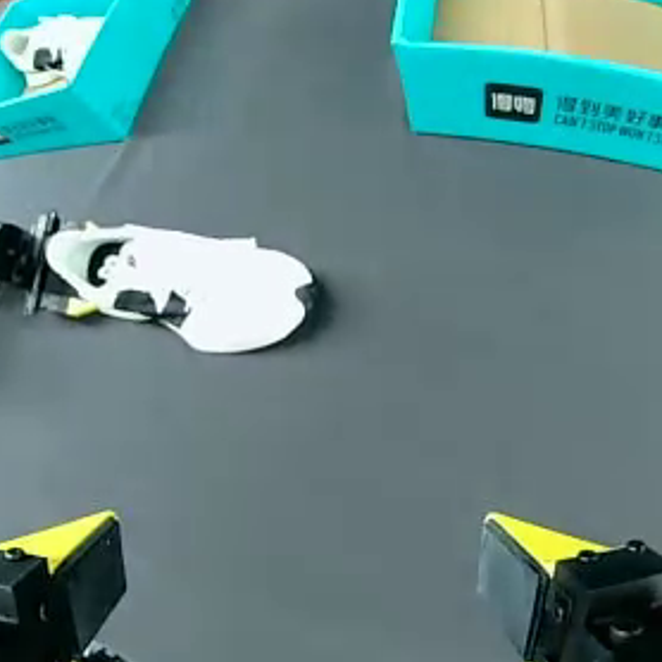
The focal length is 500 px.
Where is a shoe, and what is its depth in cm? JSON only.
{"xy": [232, 296], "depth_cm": 46.8}
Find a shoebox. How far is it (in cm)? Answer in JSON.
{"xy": [570, 29], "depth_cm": 47.2}
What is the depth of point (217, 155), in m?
0.583
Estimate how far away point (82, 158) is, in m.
0.668
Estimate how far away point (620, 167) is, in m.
0.431
